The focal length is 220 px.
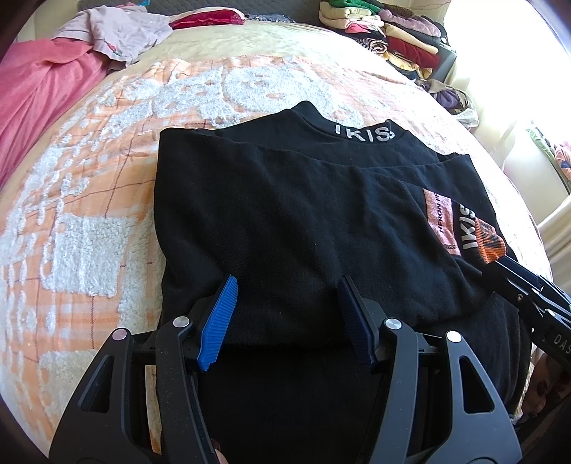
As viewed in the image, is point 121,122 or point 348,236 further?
point 121,122

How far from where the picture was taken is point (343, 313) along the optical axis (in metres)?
0.10

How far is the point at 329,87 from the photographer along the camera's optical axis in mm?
324

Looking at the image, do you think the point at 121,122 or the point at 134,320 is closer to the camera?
the point at 134,320

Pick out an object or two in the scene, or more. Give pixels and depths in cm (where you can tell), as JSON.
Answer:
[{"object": "black sweatshirt", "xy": [285, 221], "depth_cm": 12.8}, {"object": "orange-and-white blanket", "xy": [89, 213]}, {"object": "orange cuff", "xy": [494, 246]}]

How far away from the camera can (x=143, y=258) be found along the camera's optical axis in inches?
5.01

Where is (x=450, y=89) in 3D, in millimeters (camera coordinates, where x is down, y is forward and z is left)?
(-952, 963, -1145)

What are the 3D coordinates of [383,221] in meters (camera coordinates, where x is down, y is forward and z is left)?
(-0.004, 0.149, -0.072)

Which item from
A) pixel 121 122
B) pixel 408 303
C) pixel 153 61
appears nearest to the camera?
pixel 408 303

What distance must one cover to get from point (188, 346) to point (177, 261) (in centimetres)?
5.6

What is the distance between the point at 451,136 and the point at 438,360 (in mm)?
490

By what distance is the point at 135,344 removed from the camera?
61mm

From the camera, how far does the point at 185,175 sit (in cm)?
13.5

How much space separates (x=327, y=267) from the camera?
0.393ft

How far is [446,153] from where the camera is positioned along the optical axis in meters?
0.28

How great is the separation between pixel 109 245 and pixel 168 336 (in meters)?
0.11

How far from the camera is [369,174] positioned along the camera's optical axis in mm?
176

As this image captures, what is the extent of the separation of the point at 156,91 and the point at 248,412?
0.40 m
